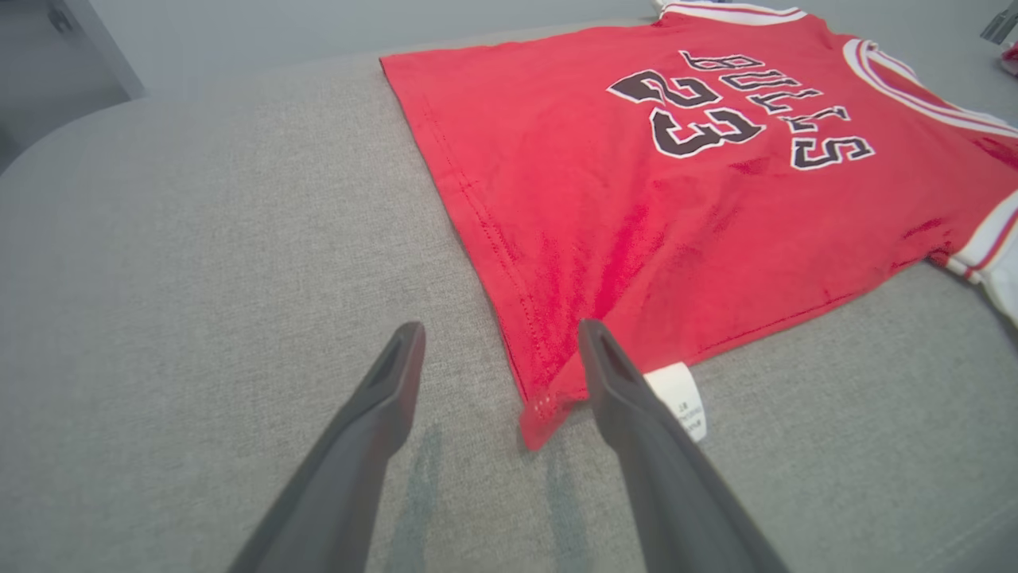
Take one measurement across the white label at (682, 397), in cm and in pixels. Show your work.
True size ≈ 3.2 cm
Edge pixels: (662, 368), (706, 433)
Size in the image = √((706 - 662)² + (433 - 368)²) = 78 px
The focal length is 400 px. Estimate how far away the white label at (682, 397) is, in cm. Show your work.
Depth = focal length × true size / size in the image = 400 × 3.2 / 78 = 16.4 cm
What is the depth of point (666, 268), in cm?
17.3
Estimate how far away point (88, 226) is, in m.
0.214
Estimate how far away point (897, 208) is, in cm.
20.8
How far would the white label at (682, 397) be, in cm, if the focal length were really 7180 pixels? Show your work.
Depth = focal length × true size / size in the image = 7180 × 3.2 / 78 = 294.6 cm
